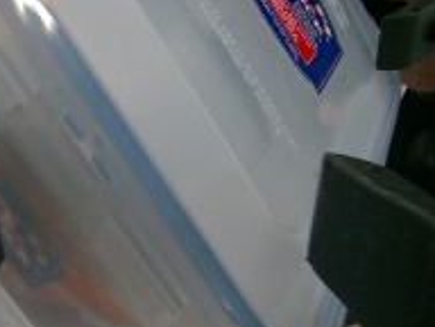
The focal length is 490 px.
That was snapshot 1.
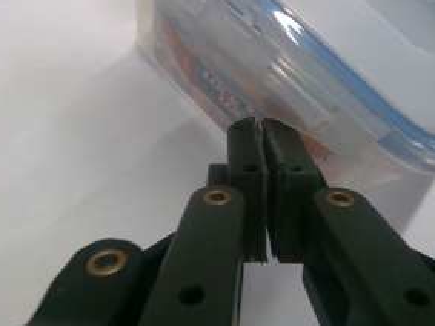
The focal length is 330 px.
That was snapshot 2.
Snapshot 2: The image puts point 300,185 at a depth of 9 centimetres.
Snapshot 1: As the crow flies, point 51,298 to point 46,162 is 4 centimetres.
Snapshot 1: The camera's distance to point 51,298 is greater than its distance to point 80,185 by 3 centimetres.
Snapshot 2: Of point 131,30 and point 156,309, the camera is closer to point 156,309.
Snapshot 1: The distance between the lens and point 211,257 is 9 centimetres.
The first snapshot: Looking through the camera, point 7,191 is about 9 centimetres away.
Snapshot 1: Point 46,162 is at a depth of 8 centimetres.
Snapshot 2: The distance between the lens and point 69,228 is 17 centimetres.
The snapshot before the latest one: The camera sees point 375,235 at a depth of 9 centimetres.
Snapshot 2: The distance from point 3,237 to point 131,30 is 14 centimetres.
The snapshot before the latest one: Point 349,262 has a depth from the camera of 10 centimetres.
